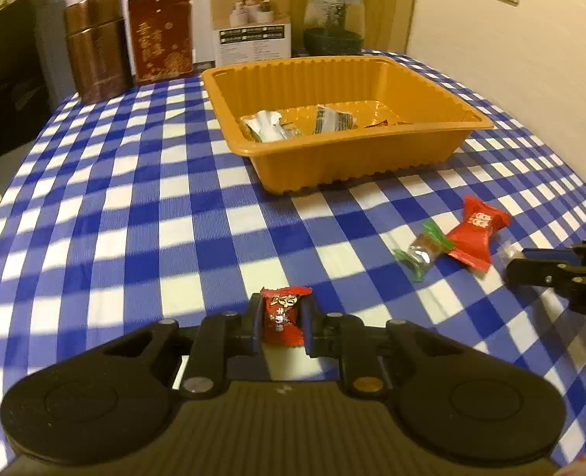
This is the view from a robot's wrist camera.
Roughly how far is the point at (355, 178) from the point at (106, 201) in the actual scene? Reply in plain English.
Measured point to point, the point at (355, 178) and the point at (106, 201) are 23.5 centimeters apart.
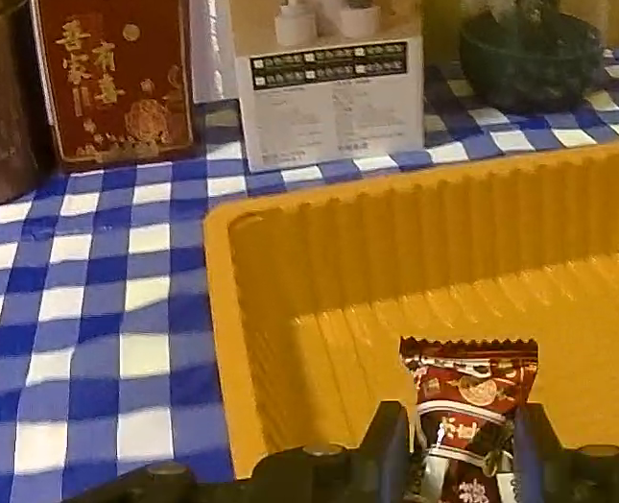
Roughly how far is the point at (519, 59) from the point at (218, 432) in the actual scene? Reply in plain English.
Measured point to point, the point at (519, 59) and the point at (218, 432) are 38.7 centimeters apart.
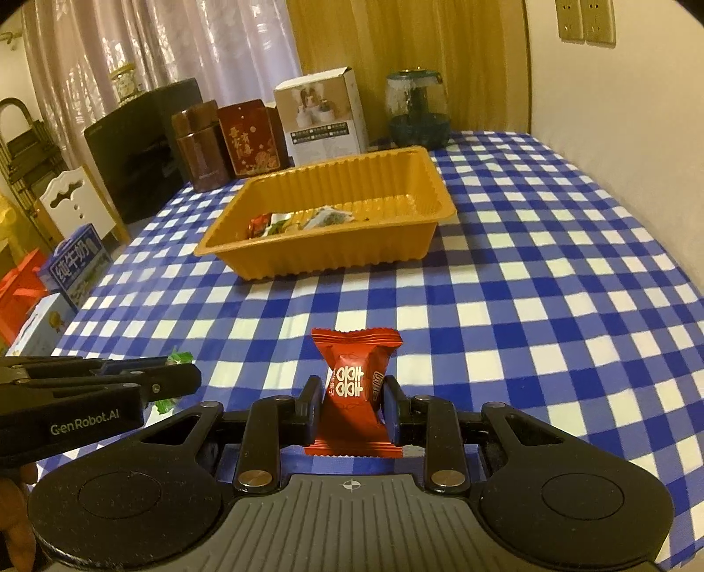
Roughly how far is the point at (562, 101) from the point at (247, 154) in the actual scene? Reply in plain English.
Measured point to point, the point at (562, 101) and the point at (247, 154) are 66.2 centimeters apart.
